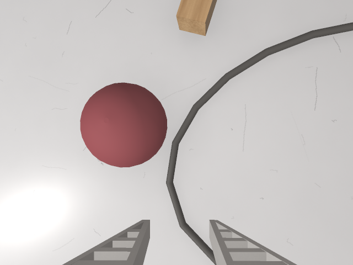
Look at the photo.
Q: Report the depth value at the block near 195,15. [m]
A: The camera is 0.154m from the block near 195,15.
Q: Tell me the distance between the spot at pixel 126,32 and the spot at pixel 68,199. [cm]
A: Roughly 14.8cm in a straight line.
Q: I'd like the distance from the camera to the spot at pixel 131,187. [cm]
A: It's roughly 17.3cm from the lens.
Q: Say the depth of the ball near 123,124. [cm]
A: Estimated at 11.9cm.
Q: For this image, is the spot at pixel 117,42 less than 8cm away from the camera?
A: no
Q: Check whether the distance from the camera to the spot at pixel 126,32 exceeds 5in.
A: yes
